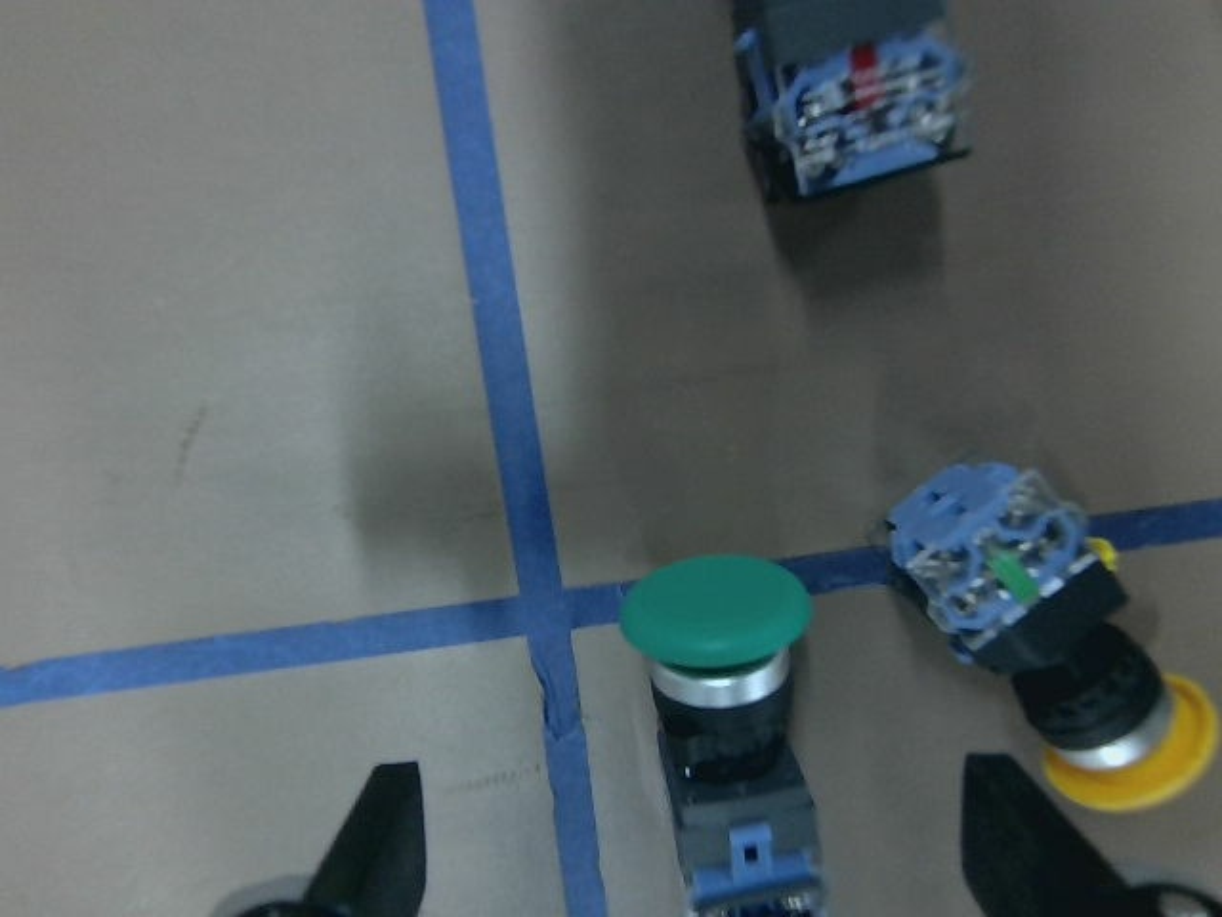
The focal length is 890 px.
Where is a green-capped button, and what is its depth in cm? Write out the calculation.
Pixel: (707, 612)
Edge pixels: (621, 612), (810, 612)
Apparent size = 810 − 621 = 189 px
True size ≈ 3.8 cm
Depth = focal length × true size ÷ apparent size = 890 × 3.8 ÷ 189 = 17.9 cm
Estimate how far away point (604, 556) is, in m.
0.205
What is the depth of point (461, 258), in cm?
18.8
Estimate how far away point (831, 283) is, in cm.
19.5
